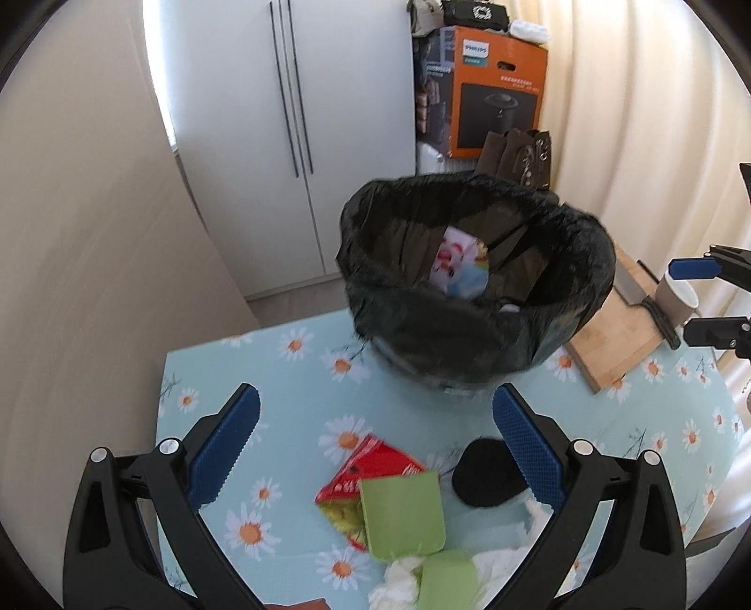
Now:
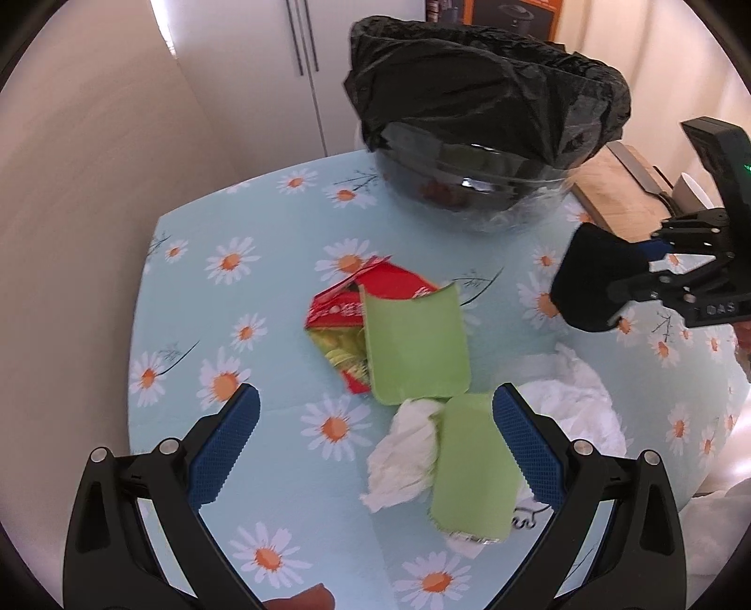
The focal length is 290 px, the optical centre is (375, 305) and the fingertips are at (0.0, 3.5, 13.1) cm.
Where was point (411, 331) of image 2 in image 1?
[399, 501]
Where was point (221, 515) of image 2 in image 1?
out of view
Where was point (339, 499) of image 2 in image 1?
out of view
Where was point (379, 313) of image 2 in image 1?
[374, 488]
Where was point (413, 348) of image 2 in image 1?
[401, 518]
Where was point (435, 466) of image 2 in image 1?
[416, 600]
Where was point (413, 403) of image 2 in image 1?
[400, 562]
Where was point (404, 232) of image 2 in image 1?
[395, 410]
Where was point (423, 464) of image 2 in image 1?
[407, 599]
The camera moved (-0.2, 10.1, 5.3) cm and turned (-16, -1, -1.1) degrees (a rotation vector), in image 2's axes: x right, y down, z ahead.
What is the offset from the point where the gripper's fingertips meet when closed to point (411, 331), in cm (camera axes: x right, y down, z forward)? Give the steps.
Same point in image 1: (399, 501)
Lens distortion: too large to triangulate
Depth ≈ 21.7 cm
Right of the camera = (x - centre x) * depth / focal length = (411 - 375) * 21.7 / 290 = 2.7 cm
Down from the camera = (y - centre y) * depth / focal length = (331 - 305) * 21.7 / 290 = 1.9 cm
From the fingertips = (right, down, depth) - fingertips = (2.7, 1.9, 21.7) - (0.0, 3.5, 13.1) = (2.7, -1.6, 8.6) cm
Between the fingers? no
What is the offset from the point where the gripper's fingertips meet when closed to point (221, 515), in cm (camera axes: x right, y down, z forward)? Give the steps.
Same point in image 1: out of view, so can't triangulate
Depth ≈ 16.9 cm
Right of the camera ≈ -12.9 cm
Down from the camera ≈ 17.7 cm
From the fingertips = (right, down, depth) - fingertips = (-12.9, 17.7, 16.9) - (0.0, 3.5, 13.1) = (-12.9, 14.2, 3.8) cm
Between the fingers? no
